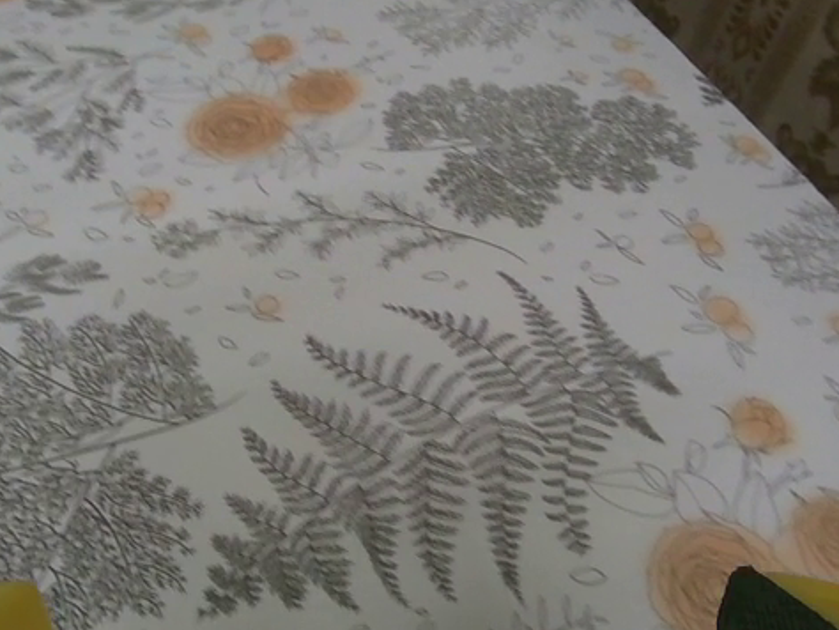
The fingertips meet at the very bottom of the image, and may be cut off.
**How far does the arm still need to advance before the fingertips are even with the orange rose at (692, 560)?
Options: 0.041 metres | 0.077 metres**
0.077 metres

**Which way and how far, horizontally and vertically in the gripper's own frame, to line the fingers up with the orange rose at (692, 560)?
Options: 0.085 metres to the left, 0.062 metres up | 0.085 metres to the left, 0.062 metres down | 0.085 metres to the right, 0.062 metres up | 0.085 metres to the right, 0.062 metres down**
0.085 metres to the right, 0.062 metres down

